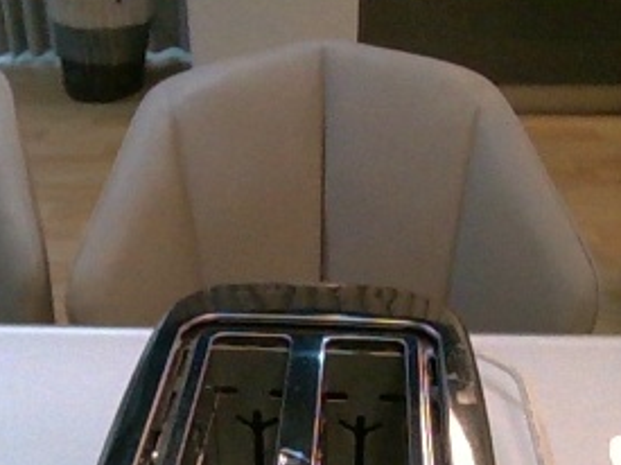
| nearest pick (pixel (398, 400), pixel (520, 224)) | Pixel (398, 400) |
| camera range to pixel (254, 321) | 43.2cm |
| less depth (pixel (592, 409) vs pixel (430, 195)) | Pixel (592, 409) |
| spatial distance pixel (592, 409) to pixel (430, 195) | 30.7cm |
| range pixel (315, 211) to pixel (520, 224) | 20.9cm |
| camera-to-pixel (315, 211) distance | 94.4cm |
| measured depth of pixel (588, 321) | 83.8cm |
